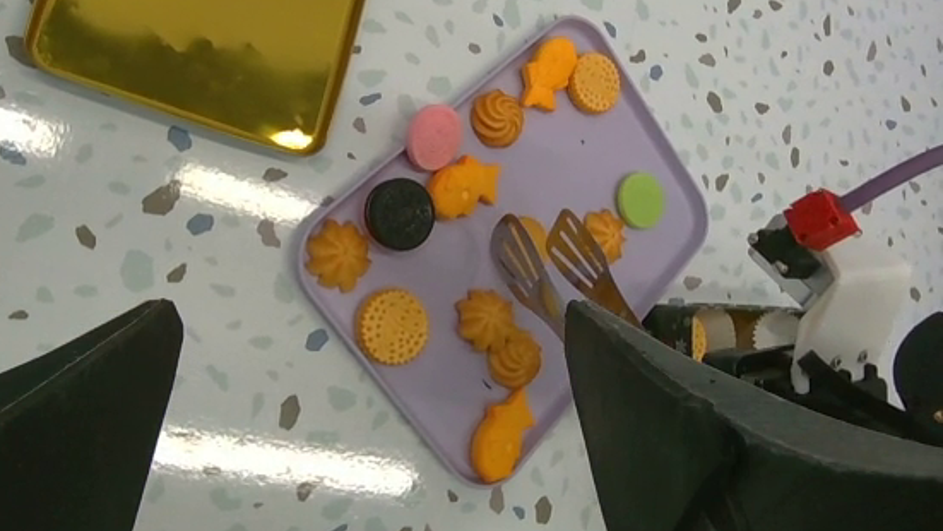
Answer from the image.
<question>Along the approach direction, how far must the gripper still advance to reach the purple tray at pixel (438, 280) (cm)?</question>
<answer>18.0 cm.</answer>
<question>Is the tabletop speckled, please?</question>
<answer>Yes, it is speckled.</answer>
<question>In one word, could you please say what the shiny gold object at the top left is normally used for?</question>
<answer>Serving</answer>
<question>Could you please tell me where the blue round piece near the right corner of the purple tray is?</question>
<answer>That round piece is green, not blue.</answer>
